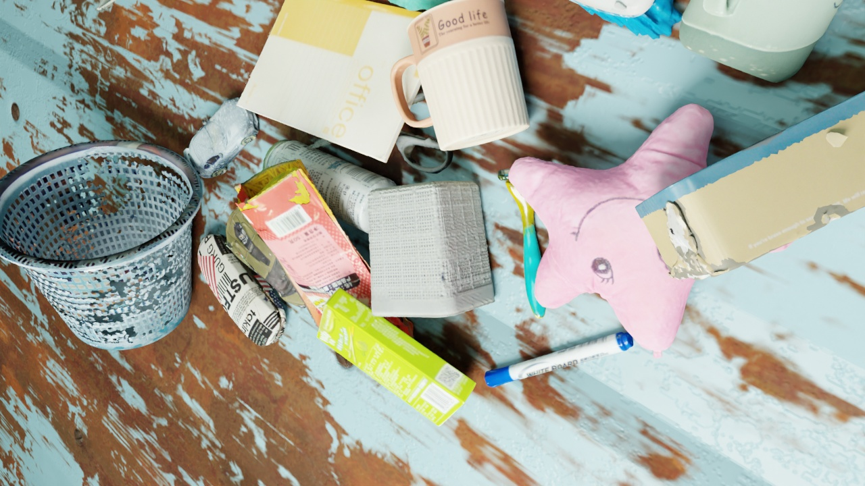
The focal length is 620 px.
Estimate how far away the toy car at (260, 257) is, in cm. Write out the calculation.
Edges: (230, 214), (302, 306)
True span: about 13.6 cm
Apparent span = sqrt((302 - 230)^2 + (306 - 214)^2) = 117 px
Depth = focal length * true span / apparent span = 620 * 13.6 / 117 = 72.1 cm
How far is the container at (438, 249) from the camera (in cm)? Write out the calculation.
Edges: (432, 181), (432, 317)
True span: about 12.4 cm
Apparent span = 317 - 181 = 136 px
Depth = focal length * true span / apparent span = 620 * 12.4 / 136 = 56.5 cm
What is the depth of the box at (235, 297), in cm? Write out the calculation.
Edges: (199, 244), (282, 334)
True span: about 15.0 cm
Apparent span = sqrt((282 - 199)^2 + (334 - 244)^2) = 122 px
Depth = focal length * true span / apparent span = 620 * 15.0 / 122 = 76.2 cm
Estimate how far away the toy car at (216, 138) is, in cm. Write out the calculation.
Edges: (254, 113), (199, 175)
True span: about 10.0 cm
Apparent span = sqrt((254 - 199)^2 + (175 - 113)^2) = 83 px
Depth = focal length * true span / apparent span = 620 * 10.0 / 83 = 74.7 cm
